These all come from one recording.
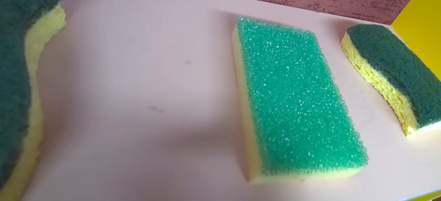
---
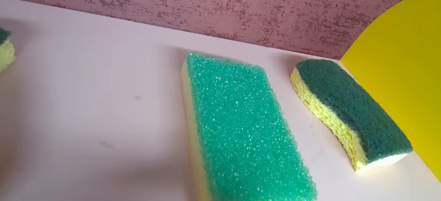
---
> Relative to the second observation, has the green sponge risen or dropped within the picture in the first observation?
risen
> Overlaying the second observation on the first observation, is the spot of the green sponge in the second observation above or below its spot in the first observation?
below
